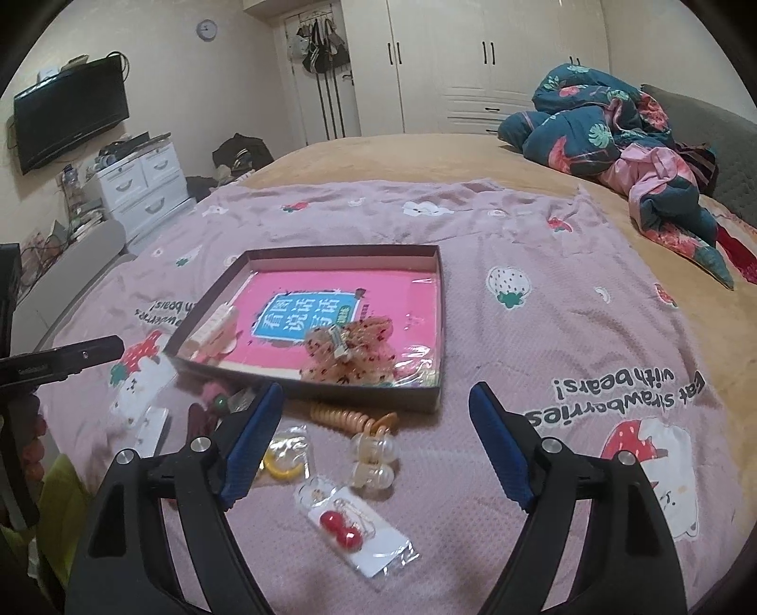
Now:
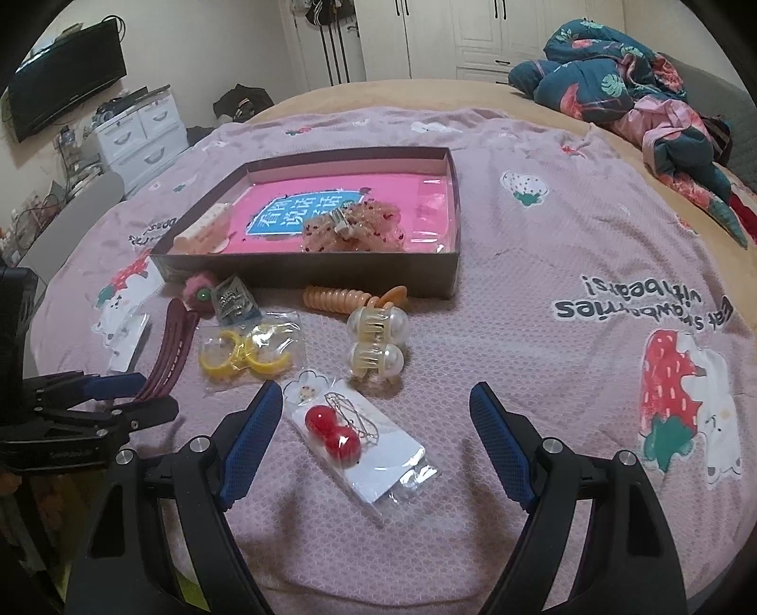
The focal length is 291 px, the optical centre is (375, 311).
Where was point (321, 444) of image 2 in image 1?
[333, 536]
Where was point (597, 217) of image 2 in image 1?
[576, 311]
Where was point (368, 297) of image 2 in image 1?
[365, 419]
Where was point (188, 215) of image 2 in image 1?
[196, 309]
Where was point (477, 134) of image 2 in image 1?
[466, 215]
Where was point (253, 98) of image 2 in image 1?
[251, 148]
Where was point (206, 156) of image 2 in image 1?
[206, 225]
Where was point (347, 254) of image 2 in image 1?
[346, 387]
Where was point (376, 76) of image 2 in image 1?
[370, 129]
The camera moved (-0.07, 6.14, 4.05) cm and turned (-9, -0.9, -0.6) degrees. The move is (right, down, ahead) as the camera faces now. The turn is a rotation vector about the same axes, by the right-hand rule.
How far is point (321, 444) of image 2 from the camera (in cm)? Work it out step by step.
In image 1: (333, 536)
Lens distortion: too large to triangulate
Depth ≈ 13.5 cm
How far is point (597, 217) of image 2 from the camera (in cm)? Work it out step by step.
In image 1: (576, 311)
Lens distortion: too large to triangulate
Depth ≈ 23.8 cm
